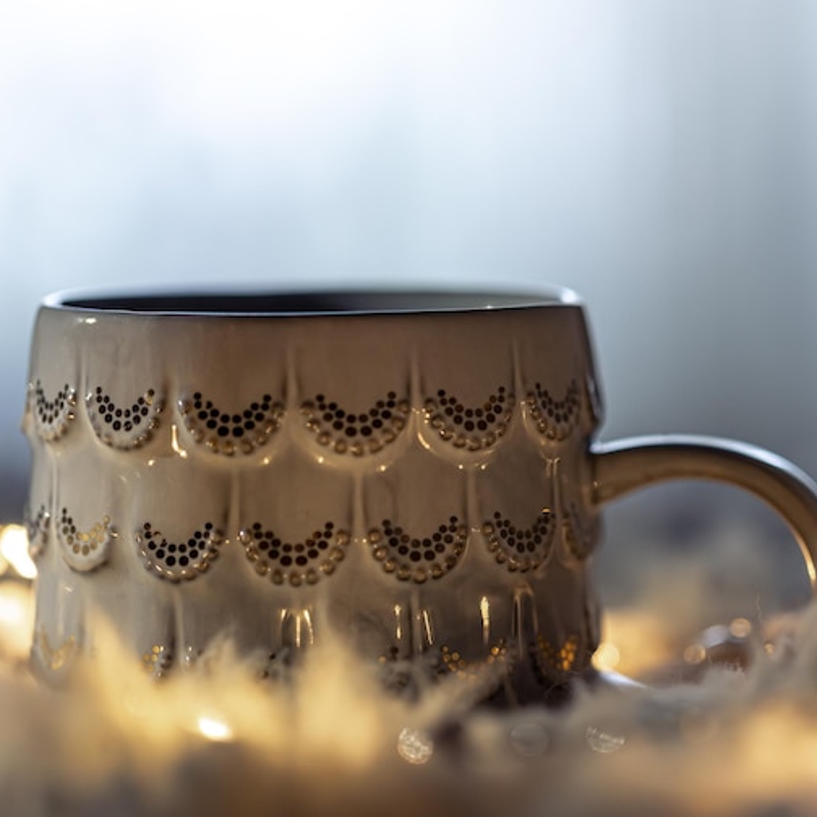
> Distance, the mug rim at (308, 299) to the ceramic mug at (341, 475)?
0.086 m
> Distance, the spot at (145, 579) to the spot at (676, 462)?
0.087 m
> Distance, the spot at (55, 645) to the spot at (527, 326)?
0.088 m
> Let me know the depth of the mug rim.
0.400 m
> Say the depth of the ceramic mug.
0.320 m
